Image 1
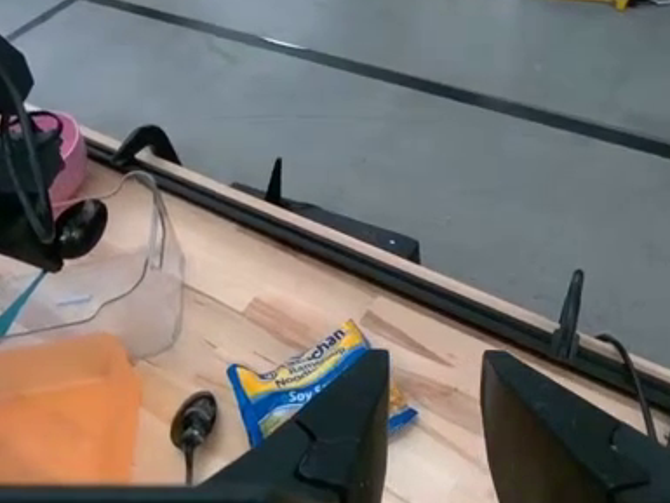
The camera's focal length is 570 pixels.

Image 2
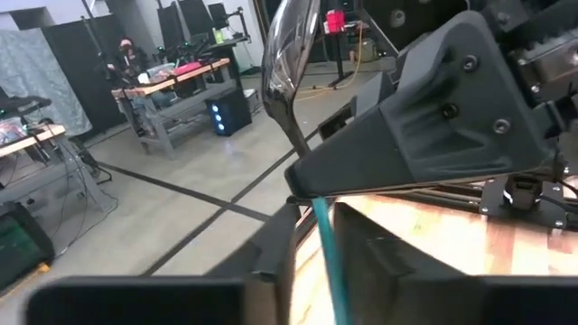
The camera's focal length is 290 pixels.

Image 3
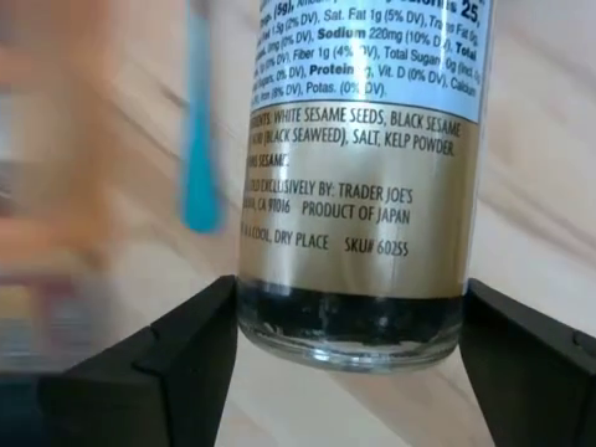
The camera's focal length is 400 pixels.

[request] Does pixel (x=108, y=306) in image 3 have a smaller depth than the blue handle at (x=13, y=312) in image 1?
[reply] yep
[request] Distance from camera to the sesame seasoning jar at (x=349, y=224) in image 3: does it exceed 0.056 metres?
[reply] yep
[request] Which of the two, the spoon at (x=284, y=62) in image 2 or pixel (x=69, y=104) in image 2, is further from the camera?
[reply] pixel (x=69, y=104) in image 2
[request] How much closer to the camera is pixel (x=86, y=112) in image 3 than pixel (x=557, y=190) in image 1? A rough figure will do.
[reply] 1.6 metres
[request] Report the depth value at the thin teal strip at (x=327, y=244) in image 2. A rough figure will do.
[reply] 0.1 metres
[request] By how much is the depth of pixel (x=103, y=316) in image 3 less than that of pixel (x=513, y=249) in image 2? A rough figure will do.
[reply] 0.3 metres
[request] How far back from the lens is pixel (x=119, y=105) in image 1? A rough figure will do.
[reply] 2.6 metres
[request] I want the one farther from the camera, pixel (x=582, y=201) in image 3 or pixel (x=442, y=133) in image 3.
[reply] pixel (x=582, y=201) in image 3
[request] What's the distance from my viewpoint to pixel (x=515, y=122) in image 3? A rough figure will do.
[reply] 0.2 metres
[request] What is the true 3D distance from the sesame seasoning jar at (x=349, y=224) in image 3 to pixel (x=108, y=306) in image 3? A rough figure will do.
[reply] 0.2 metres
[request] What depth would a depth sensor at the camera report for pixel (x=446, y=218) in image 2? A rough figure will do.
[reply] 0.6 metres
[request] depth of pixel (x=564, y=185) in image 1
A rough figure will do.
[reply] 1.9 metres
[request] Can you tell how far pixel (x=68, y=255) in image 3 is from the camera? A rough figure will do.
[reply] 0.2 metres
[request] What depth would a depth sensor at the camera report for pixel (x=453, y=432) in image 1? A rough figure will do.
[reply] 0.5 metres
